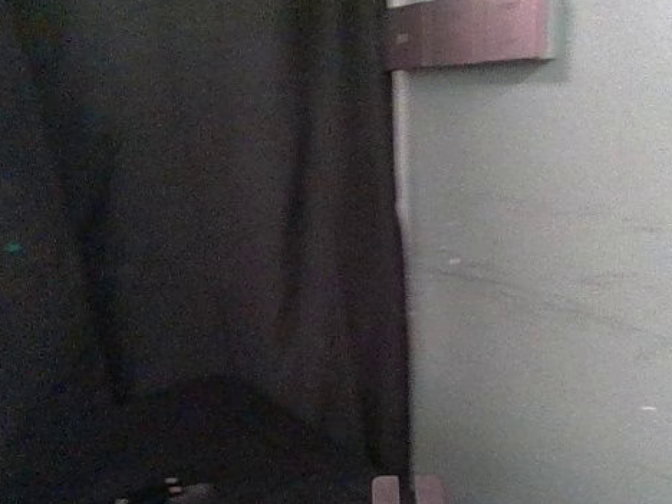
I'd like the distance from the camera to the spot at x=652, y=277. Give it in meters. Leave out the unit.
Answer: 0.671
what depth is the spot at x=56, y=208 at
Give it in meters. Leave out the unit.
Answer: 0.756
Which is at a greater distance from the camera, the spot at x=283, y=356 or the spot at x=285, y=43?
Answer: spot at x=283, y=356
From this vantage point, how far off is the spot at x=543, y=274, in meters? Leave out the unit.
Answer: 0.783
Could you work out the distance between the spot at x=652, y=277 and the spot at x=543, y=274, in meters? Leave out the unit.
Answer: 0.148
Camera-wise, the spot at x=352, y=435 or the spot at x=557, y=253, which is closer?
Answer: spot at x=557, y=253
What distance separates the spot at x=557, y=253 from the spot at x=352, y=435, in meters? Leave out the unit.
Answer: 0.515
